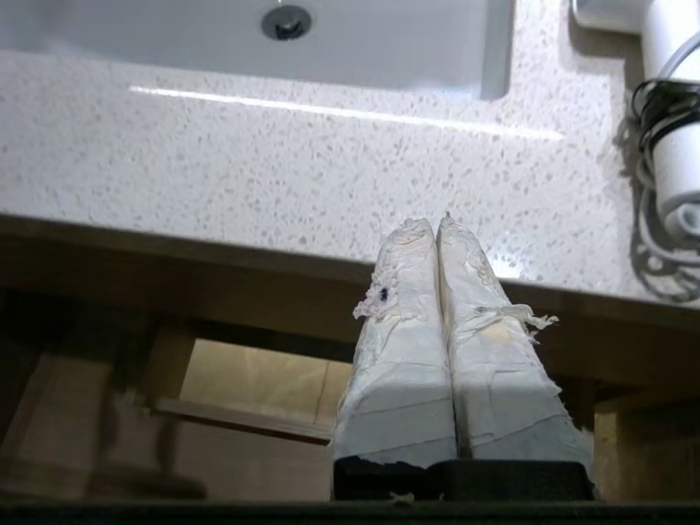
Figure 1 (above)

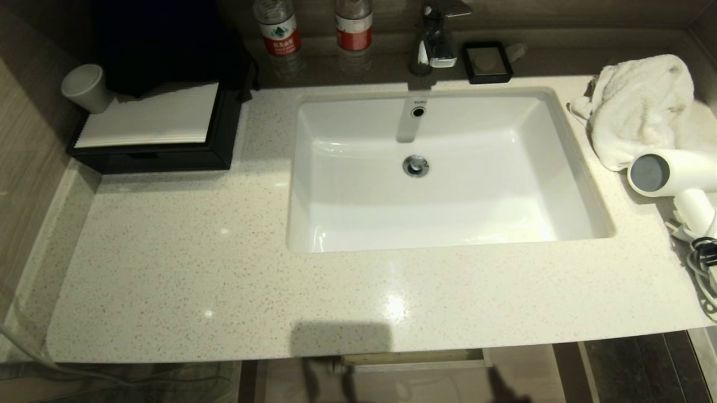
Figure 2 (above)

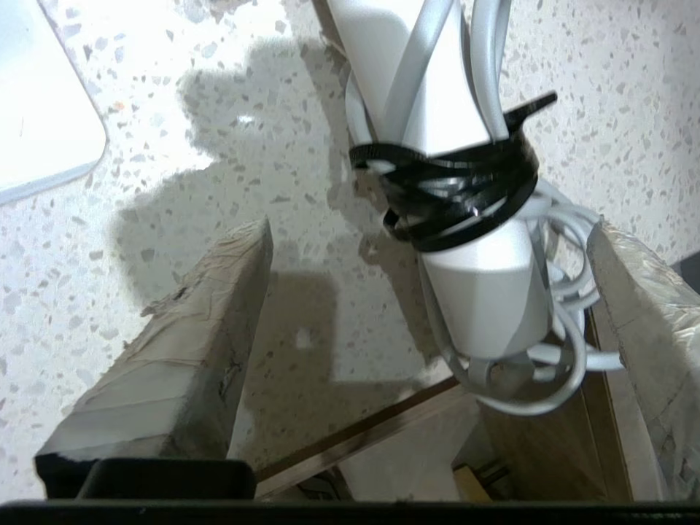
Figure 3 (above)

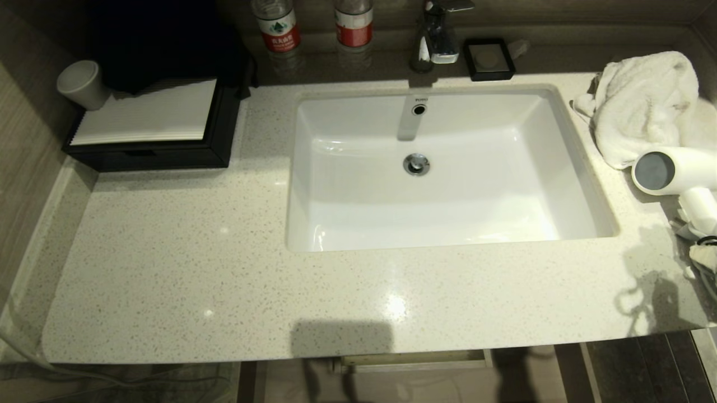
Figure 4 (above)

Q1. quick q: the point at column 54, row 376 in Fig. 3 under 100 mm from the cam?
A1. No.

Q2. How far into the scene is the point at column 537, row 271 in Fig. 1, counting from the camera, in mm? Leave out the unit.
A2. 285

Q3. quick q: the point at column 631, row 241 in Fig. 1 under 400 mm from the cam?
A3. Yes.

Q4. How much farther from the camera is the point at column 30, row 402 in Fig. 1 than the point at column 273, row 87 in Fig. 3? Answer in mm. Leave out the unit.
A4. 648

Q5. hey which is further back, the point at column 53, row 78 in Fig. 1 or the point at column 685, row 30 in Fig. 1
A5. point at column 53, row 78 in Fig. 1

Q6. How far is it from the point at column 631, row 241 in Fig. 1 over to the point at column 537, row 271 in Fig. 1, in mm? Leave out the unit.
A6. 66

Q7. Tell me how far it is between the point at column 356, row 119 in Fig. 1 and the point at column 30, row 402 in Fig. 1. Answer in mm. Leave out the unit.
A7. 827

